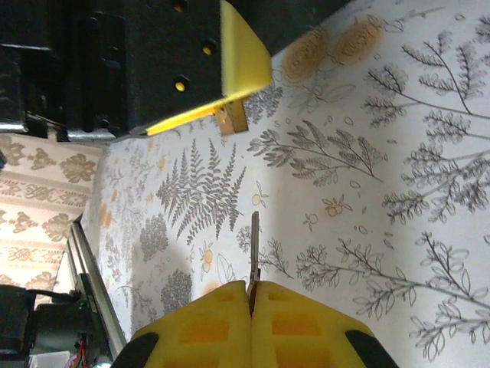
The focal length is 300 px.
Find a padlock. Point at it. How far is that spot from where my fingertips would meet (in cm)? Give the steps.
Where the fingertips would meet: at (251, 297), depth ≈ 9.3 cm
Padlock: at (231, 116), depth ≈ 13.9 cm
Forward = object depth - fingertip depth = 13.9 - 9.3 = 4.6 cm
Right of the fingertips ≈ -0.8 cm
Down from the fingertips ≈ -6.6 cm
Straight-line distance = sqrt(forward^2 + right^2 + down^2) = sqrt(4.6^2 + (-0.8)^2 + (-6.6)^2) = 8.1 cm
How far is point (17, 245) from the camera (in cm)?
63.5
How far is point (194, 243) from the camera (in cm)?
26.1
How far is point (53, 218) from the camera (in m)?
0.66
